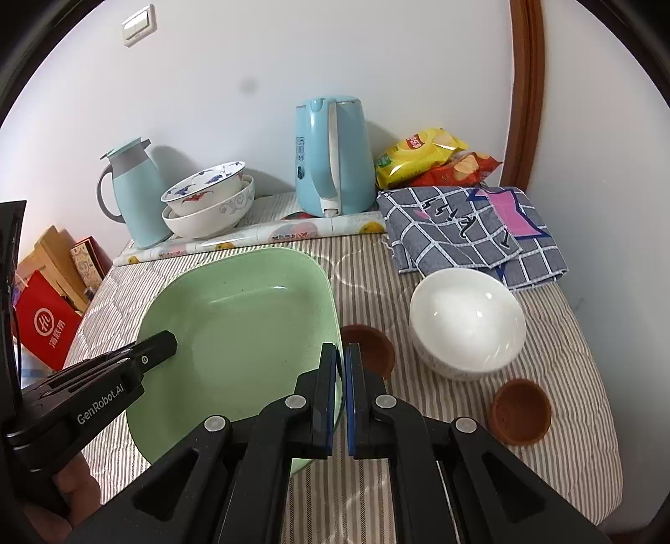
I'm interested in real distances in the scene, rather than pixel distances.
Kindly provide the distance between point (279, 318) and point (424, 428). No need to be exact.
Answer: about 13 centimeters
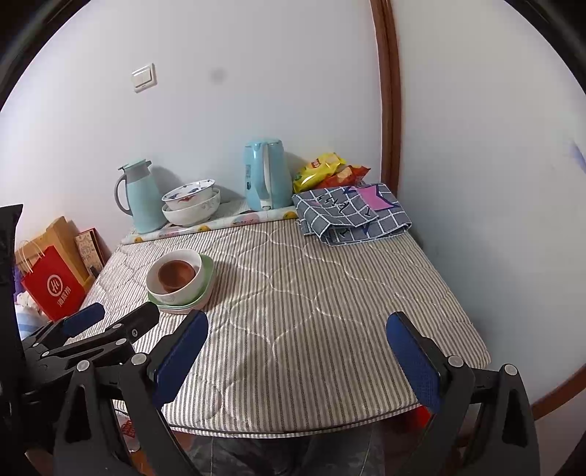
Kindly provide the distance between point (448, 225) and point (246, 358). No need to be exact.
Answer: about 56 centimeters
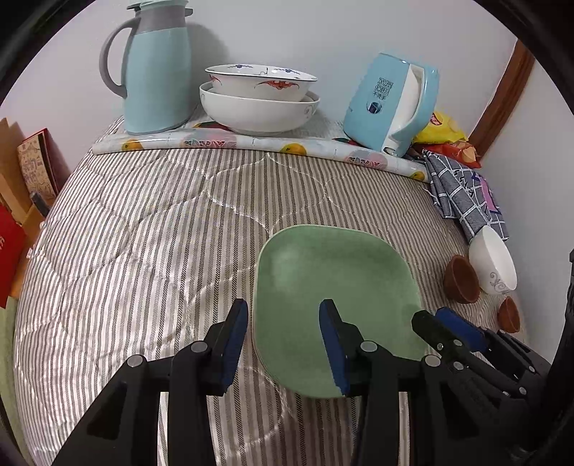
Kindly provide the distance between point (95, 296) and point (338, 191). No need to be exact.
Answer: about 31 centimeters
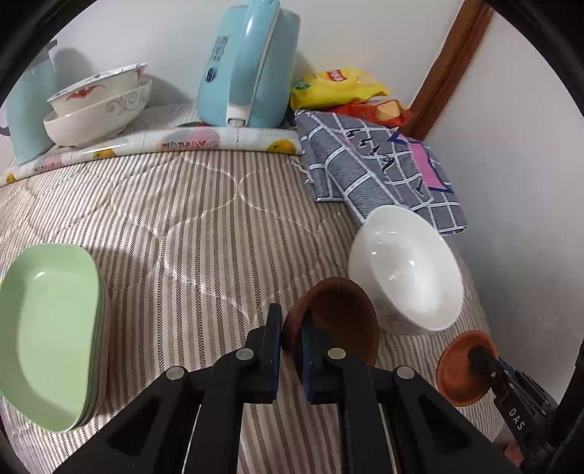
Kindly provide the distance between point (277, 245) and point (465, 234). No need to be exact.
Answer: about 44 centimeters
